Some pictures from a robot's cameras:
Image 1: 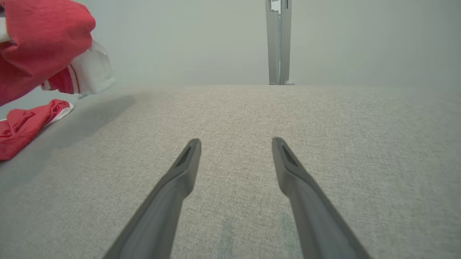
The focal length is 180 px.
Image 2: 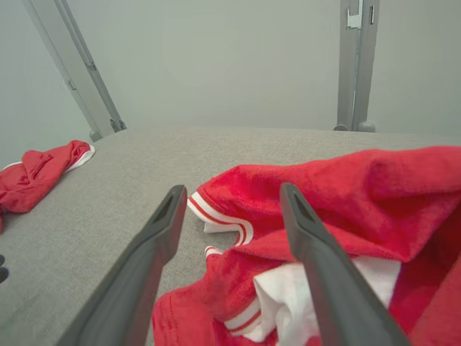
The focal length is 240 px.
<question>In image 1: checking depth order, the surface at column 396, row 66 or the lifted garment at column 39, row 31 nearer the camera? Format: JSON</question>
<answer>{"value": "lifted garment at column 39, row 31"}</answer>
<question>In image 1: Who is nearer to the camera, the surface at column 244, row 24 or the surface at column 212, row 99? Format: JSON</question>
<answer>{"value": "surface at column 212, row 99"}</answer>
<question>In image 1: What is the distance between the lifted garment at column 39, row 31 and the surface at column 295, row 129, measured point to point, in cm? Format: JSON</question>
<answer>{"value_cm": 36.1}</answer>
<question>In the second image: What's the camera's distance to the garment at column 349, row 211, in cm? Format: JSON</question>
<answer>{"value_cm": 13.6}</answer>
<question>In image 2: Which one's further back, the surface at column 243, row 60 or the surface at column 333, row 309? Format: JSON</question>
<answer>{"value": "surface at column 243, row 60"}</answer>
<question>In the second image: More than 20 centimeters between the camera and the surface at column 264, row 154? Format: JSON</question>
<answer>{"value": true}</answer>
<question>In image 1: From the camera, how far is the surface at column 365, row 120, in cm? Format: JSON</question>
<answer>{"value_cm": 21.8}</answer>
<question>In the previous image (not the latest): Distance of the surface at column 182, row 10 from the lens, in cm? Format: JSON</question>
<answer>{"value_cm": 61.4}</answer>
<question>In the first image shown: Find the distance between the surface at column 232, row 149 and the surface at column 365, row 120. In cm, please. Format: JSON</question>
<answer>{"value_cm": 17.1}</answer>
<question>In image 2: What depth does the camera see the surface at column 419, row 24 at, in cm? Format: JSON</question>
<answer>{"value_cm": 45.9}</answer>
